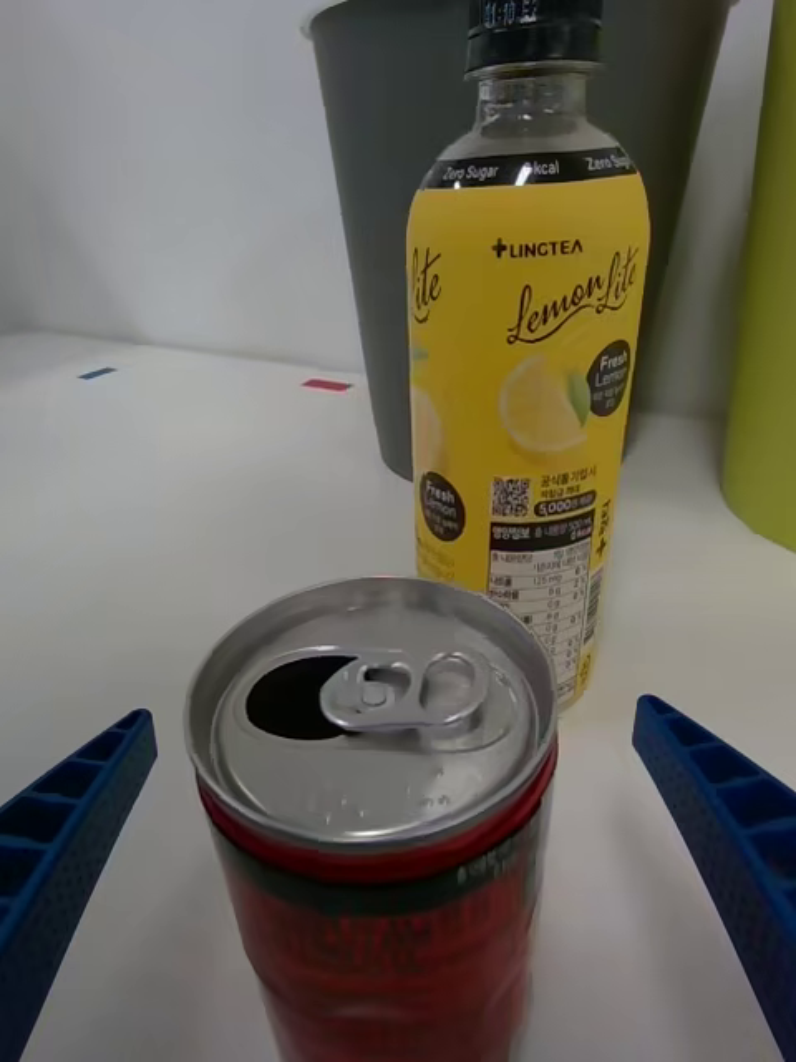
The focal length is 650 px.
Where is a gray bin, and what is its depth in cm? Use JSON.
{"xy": [390, 90], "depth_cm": 26.4}
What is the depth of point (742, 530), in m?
0.323
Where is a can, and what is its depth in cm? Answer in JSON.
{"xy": [377, 808], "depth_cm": 7.6}
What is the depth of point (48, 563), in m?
0.327
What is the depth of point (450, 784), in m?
0.079
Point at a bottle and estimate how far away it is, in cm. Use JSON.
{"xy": [526, 267], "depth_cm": 14.6}
